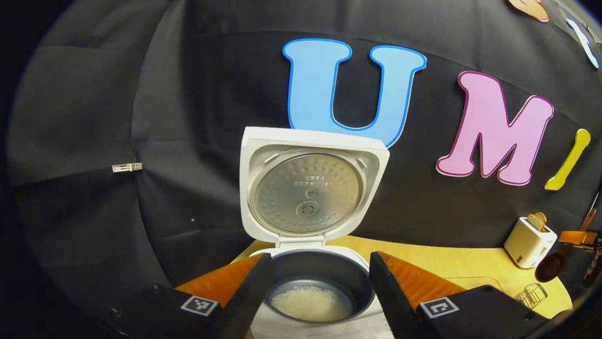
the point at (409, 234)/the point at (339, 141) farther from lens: point at (409, 234)
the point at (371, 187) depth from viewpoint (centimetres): 36.9
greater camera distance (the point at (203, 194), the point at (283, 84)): point at (203, 194)
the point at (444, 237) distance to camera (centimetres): 56.2
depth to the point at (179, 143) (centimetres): 60.6
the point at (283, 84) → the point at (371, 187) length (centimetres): 33.7
